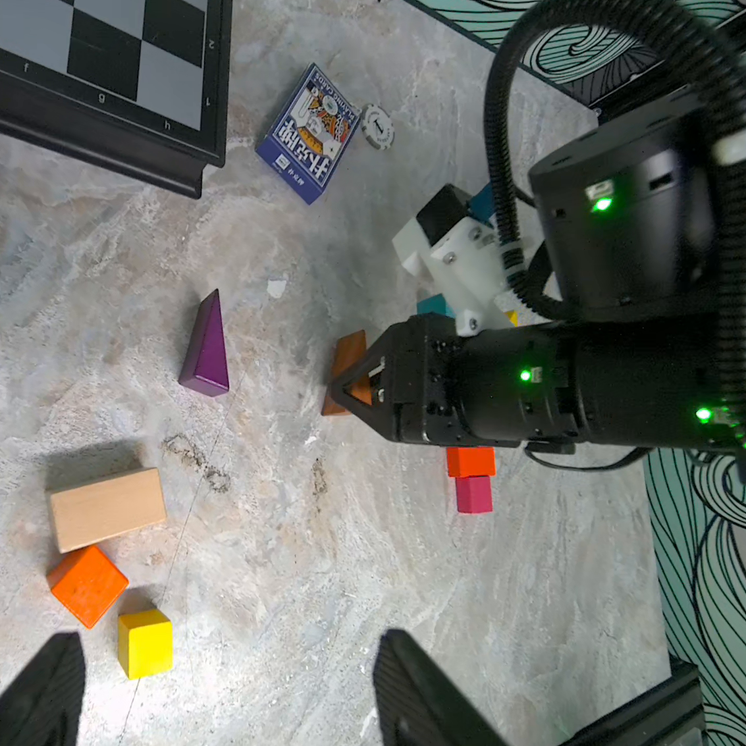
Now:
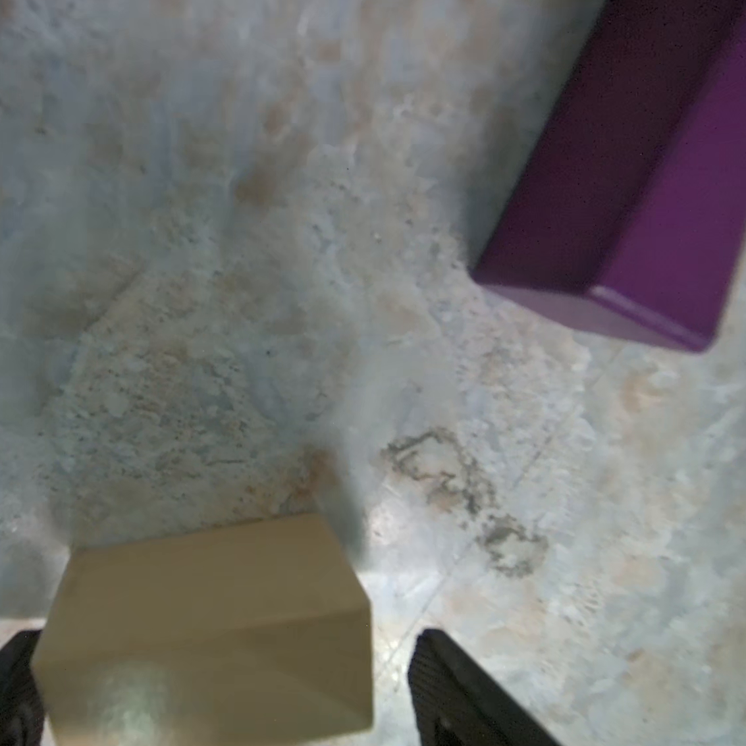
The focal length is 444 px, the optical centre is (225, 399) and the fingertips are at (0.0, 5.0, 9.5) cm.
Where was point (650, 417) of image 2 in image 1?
[249, 426]
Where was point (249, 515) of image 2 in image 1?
[115, 470]
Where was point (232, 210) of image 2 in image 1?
[103, 364]
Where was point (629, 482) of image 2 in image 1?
[250, 450]
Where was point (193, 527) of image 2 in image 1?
[94, 476]
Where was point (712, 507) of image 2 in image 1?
[282, 459]
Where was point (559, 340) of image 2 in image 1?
[211, 401]
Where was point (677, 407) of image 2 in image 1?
[256, 423]
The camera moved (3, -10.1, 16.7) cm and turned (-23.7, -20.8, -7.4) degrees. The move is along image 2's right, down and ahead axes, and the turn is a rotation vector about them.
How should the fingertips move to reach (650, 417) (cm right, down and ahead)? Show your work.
In image 1: (249, 426)
Lens distortion: small
Without the rotation = (249, 426) rotated by (23.7, 20.8, 7.4) degrees = (440, 243)
Disparity in x = 440 − 650 = -210 px
Pixels from centre = 440 − 225 = 215 px
Depth = (focal length × move right − pixels from centre × move ahead) / disparity = (444 × 3 − 215 × 16.7) / (-210) = (1332 − 3590.5) / (-210) = -2258.5 / (-210) = 10.8 cm
Right of the camera = (x − centre x) × depth / focal length = (650 − 225) × 10.8 / 444 = 10.3 cm
Down from the camera = (y − centre y) × depth / focal length = (417 − 399) × 10.8 / 444 = 0.4 cm
Offset = (right, down, depth) − fingertips = (10.3, 0.4, 10.8) − (0.0, 5.0, 9.5) = (10.3, -4.6, 1.3) cm
Would closing now pinch that exact spot? no
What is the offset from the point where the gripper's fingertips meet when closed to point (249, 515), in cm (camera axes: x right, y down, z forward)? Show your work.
In image 1: (115, 470)
Lens distortion: small
Without the rotation = (115, 470) rotated by (23.7, 20.8, 7.4) degrees = (284, 278)
Disparity in y = 278 − 515 = -237 px
Pixels from centre = 278 − 399 = -121 px
Depth = (focal length × move down − pixels from centre × move ahead) / disparity = (444 × (-10.1) − (-121) × 16.7) / (-237) = (-4484.4 − (-2020.7)) / (-237) = -2463.7 / (-237) = 10.4 cm
Right of the camera = (x − centre x) × depth / focal length = (249 − 225) × 10.4 / 444 = 0.6 cm
Down from the camera = (y − centre y) × depth / focal length = (515 − 399) × 10.4 / 444 = 2.7 cm
Offset = (right, down, depth) − fingertips = (0.6, 2.7, 10.4) − (0.0, 5.0, 9.5) = (0.6, -2.3, 0.9) cm
Would closing now pinch that exact spot? no
